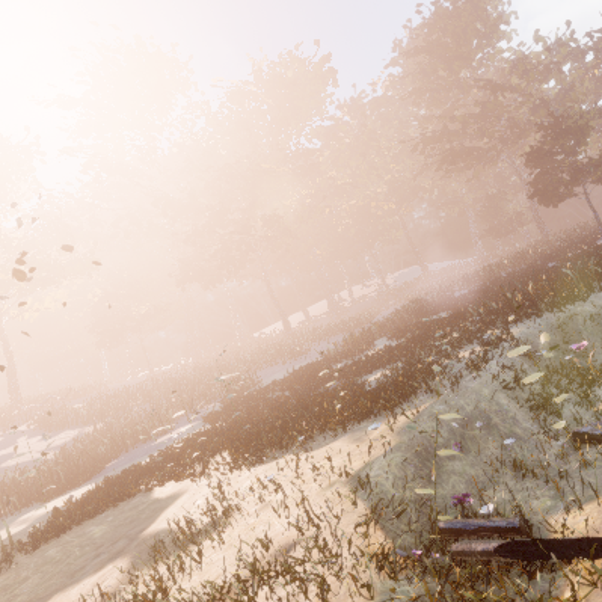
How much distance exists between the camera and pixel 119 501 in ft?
51.1

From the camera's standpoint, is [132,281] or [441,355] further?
[132,281]

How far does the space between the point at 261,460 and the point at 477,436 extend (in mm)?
5537

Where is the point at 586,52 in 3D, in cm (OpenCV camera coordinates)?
(2647, -2304, 3938)

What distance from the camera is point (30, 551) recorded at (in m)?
14.5

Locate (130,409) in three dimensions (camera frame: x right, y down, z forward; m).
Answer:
(-12.30, 7.61, 38.89)

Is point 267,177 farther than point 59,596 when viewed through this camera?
Yes

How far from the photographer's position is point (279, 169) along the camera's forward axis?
50.1 m

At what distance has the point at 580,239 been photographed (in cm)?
3400

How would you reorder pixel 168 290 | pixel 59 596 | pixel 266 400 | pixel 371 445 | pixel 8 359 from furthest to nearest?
pixel 168 290 > pixel 8 359 > pixel 266 400 > pixel 59 596 > pixel 371 445

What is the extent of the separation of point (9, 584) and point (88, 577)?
8.61 feet

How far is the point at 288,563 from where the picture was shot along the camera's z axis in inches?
289

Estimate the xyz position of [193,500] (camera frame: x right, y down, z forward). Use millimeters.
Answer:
(-2429, 4573, 12617)

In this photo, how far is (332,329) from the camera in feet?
155

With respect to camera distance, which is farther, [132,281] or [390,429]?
[132,281]

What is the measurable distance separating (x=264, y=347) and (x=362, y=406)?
37.5m

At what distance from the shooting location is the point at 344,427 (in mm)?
11499

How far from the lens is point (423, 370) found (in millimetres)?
13472

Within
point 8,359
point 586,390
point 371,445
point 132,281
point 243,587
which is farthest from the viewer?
point 132,281

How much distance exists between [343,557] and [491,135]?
40989mm

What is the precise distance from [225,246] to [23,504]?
30.7 m

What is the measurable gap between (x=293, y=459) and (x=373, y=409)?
2049mm

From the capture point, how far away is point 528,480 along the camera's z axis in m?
7.86
